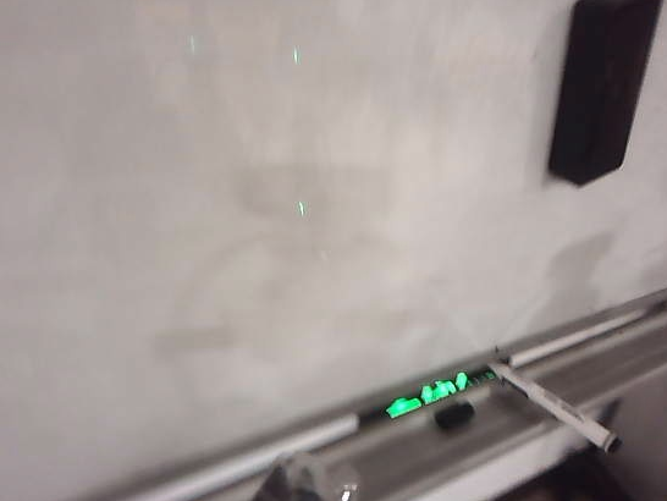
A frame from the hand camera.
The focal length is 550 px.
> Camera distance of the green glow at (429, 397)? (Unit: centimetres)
48.3 centimetres.
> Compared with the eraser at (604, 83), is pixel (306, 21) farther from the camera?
No
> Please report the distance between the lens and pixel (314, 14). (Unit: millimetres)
Close to 256 millimetres.
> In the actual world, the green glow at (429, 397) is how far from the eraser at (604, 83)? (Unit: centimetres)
About 28.3 centimetres.
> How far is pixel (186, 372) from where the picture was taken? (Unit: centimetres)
That's 32.9 centimetres.
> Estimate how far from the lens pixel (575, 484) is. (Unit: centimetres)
155.5 centimetres.
